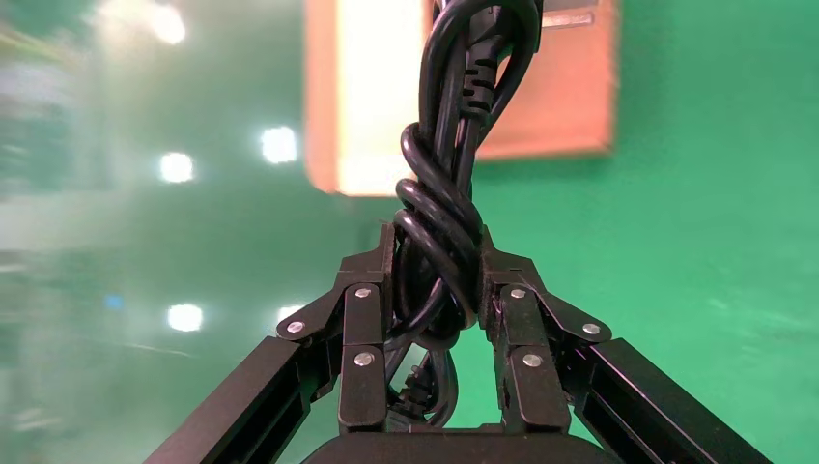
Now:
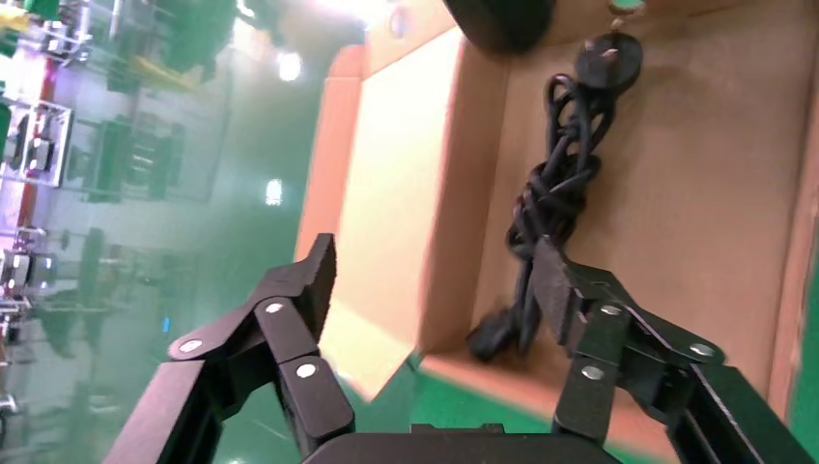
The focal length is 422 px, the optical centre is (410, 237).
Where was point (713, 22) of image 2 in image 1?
out of view
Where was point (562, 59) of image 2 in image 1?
out of view
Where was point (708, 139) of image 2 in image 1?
out of view
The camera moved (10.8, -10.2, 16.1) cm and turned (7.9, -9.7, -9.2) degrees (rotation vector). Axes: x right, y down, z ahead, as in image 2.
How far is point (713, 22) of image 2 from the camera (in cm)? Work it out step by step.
Same point in image 1: out of view, so can't triangulate
Depth by eye ≈ 24.2 cm
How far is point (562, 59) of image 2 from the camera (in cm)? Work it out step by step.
Same point in image 1: out of view, so can't triangulate
Depth by eye ≈ 30.3 cm
